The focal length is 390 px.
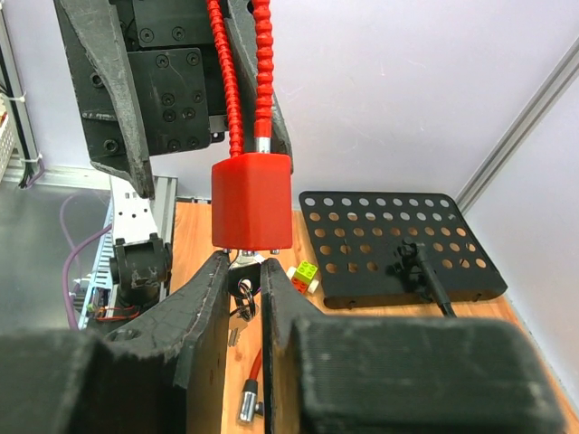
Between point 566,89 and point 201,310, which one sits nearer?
point 201,310

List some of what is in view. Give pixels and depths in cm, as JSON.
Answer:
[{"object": "unbraced lock", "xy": [251, 202], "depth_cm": 12.4}, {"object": "key", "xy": [248, 262], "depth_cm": 13.4}]

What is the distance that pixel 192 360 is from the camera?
0.071 m

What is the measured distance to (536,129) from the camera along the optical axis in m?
0.854

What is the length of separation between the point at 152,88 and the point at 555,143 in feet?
2.872

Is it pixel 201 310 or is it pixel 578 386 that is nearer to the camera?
pixel 201 310

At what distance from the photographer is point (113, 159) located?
0.572ft

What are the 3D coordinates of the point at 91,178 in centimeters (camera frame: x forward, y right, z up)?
(79.8, -42.2, 8.2)

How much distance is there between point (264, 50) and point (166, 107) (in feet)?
0.224

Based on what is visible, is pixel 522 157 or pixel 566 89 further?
pixel 522 157

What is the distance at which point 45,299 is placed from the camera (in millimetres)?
596

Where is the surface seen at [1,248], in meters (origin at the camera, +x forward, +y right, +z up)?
(0.637, -0.502, -0.055)

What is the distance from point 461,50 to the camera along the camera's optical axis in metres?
0.742

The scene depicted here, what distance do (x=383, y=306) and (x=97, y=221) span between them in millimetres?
578

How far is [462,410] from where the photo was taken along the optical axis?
1.22 inches

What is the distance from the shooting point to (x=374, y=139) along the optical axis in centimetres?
86.2

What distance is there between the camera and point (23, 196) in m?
0.727

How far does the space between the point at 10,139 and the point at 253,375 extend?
68.0 centimetres
